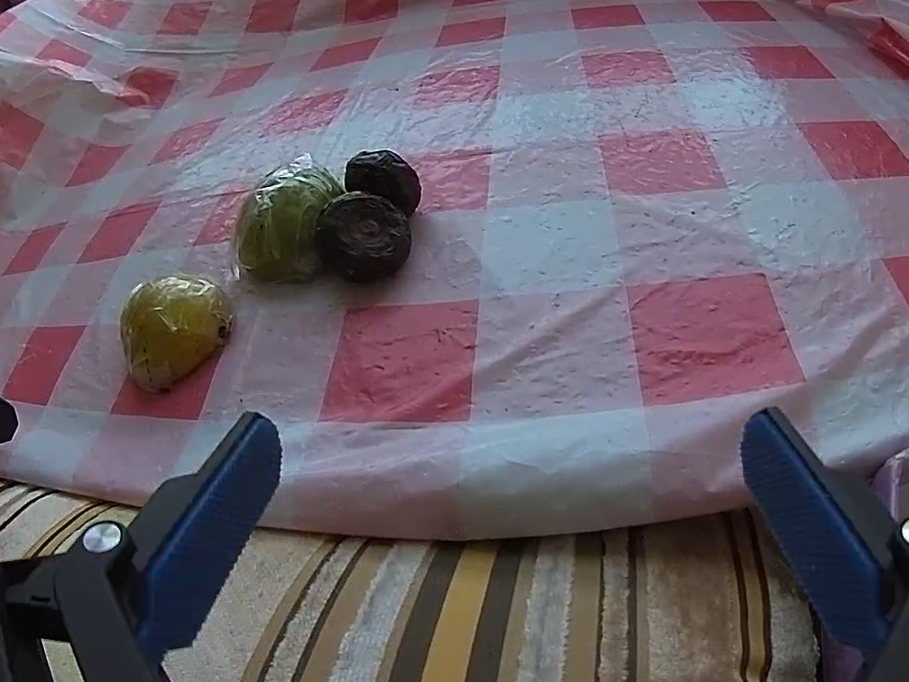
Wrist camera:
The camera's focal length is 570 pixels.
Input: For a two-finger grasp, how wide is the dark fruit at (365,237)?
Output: 4.1 centimeters
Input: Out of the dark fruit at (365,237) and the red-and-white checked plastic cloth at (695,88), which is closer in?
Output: The dark fruit
